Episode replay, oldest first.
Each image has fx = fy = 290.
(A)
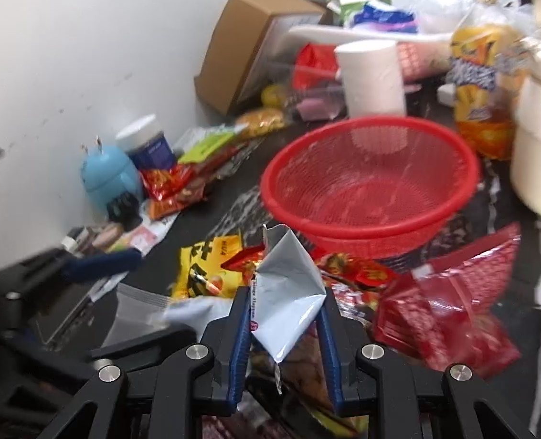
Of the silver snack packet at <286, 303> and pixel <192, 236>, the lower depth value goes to the silver snack packet at <286, 303>.
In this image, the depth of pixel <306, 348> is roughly fourteen centimetres.
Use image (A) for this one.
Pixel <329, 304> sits ten centimetres from the camera.
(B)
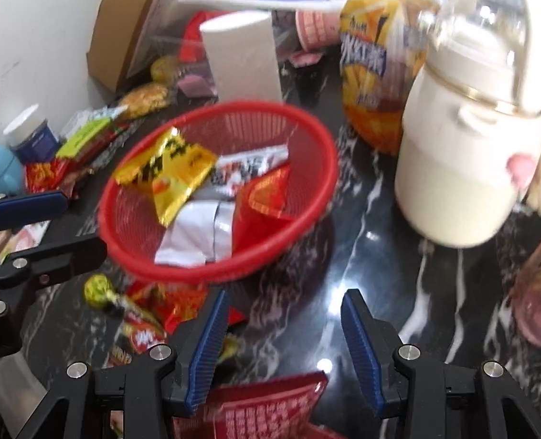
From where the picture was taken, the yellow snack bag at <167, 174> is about twenty-one centimetres away.
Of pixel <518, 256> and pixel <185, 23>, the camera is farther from pixel <185, 23>.
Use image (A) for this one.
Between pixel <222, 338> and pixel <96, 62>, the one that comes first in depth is pixel <222, 338>.
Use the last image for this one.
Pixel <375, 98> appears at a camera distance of twenty-three centimetres.
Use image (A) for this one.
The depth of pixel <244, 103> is fifty-seven centimetres.
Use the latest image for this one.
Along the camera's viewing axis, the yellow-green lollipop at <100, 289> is nineteen centimetres out.
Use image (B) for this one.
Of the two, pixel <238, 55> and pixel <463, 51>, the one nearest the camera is pixel <463, 51>.
